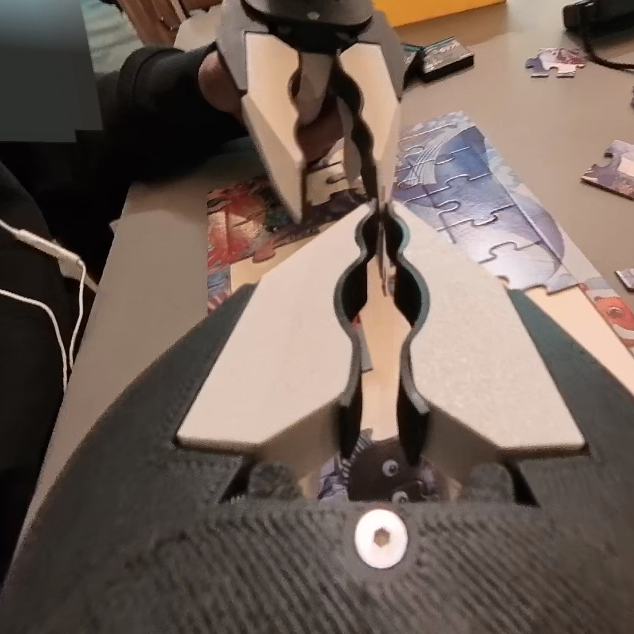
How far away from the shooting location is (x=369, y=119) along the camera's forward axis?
0.192 metres

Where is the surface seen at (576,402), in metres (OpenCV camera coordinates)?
(0.043, 0.014, 0.068)

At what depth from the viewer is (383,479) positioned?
194mm

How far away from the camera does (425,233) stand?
4.32 inches

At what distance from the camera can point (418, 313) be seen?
0.315 ft

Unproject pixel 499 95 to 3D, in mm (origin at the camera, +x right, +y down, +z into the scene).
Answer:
(153, -184, 309)

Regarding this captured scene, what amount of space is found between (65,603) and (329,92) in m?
0.242

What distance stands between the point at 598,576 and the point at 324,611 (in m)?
0.030

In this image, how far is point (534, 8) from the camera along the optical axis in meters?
0.370

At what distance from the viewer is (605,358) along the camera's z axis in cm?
18.6

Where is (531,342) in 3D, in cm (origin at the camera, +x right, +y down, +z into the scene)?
(4.2, 0.4, 7.8)

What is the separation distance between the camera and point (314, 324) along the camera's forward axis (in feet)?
0.287

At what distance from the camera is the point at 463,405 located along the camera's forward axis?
70 mm

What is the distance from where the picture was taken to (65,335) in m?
0.289
